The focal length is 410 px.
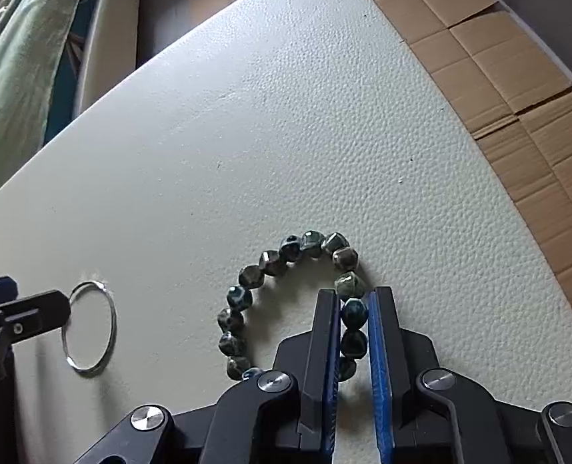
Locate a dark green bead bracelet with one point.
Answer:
(279, 273)

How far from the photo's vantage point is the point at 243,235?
0.173 m

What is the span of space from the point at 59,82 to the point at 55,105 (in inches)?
2.56

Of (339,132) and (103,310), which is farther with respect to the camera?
(103,310)

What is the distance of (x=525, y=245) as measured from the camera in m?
0.117

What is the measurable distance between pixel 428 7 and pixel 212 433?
34.59 inches

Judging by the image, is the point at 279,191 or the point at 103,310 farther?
the point at 103,310

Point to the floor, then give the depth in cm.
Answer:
(545,113), 54.6 cm

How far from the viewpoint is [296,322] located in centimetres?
15.0

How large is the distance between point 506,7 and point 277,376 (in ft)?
2.780

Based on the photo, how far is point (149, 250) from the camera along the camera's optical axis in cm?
19.8

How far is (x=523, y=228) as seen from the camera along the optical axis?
0.119m

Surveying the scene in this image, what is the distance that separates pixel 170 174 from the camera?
8.21 inches

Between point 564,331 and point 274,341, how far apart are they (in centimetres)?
10.2

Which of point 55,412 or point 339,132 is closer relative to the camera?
point 339,132

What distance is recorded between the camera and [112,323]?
195 millimetres

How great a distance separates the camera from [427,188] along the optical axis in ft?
0.462

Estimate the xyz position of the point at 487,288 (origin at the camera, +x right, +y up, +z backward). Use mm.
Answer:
(64, -19, -120)

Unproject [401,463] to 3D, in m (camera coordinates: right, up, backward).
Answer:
(0.019, -0.043, -0.065)
